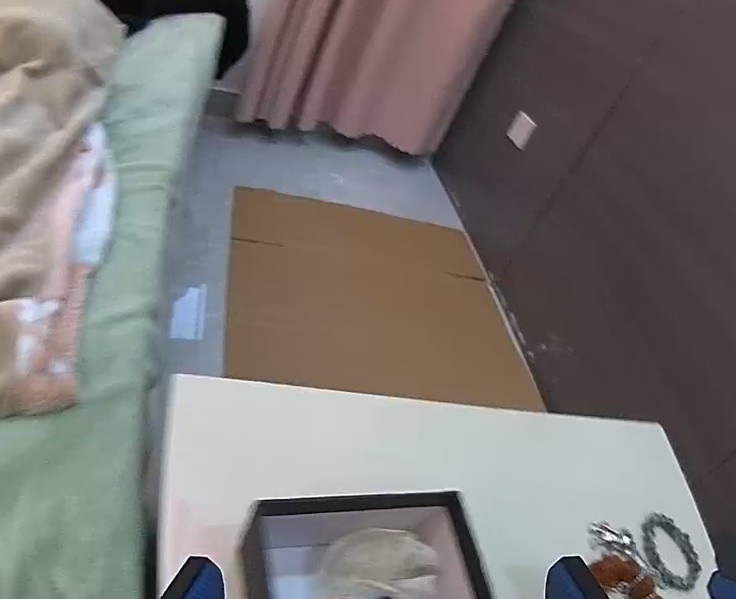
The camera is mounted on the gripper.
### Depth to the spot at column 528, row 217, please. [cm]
approximately 126.2 cm

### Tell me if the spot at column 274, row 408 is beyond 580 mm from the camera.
no

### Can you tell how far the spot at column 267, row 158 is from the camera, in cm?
approximately 147.8 cm

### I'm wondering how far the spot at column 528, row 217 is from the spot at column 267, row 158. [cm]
approximately 75.9 cm

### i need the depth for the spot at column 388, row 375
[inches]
approximately 38.8 in

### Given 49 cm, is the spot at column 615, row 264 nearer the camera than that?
no

